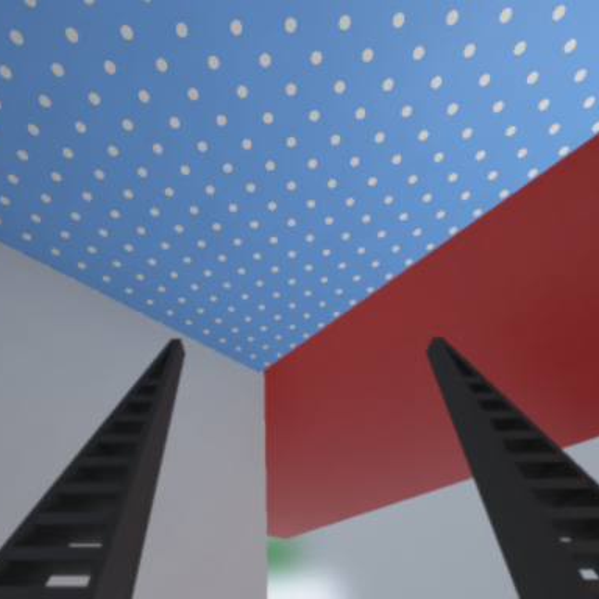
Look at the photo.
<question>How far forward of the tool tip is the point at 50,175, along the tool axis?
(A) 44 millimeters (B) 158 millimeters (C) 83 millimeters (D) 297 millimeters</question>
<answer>D</answer>
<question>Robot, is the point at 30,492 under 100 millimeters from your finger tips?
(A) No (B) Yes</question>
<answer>A</answer>
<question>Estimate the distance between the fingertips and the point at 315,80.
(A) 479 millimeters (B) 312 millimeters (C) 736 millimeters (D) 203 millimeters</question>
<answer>B</answer>
